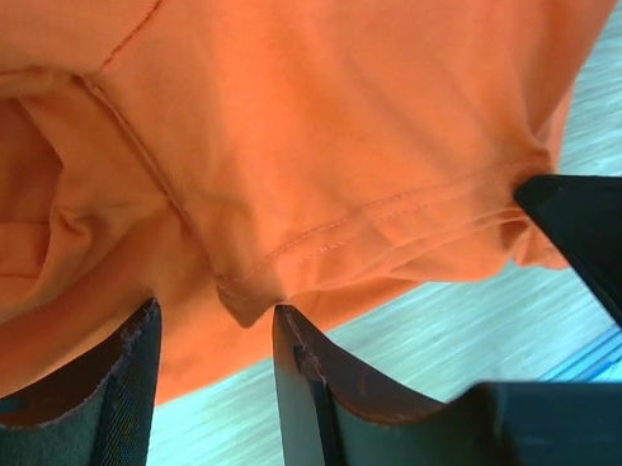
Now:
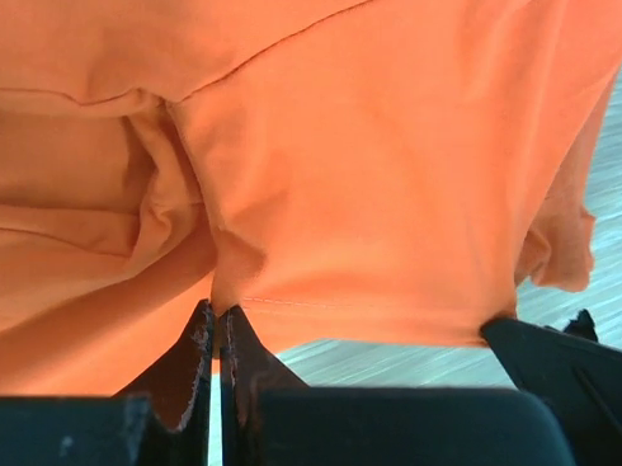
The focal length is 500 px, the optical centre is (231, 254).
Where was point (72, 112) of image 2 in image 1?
out of view
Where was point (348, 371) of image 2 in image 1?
hidden
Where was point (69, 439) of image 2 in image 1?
on the gripper
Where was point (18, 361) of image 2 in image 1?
out of view
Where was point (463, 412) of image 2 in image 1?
on the gripper
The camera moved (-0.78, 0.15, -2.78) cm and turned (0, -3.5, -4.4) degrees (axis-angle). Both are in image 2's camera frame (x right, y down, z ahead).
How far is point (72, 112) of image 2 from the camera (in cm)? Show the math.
Match in image 1: out of view, so can't triangulate
Depth ≈ 12.4 cm
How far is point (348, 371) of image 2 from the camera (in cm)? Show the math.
Match in image 1: hidden, so can't triangulate
Depth ≈ 25.2 cm
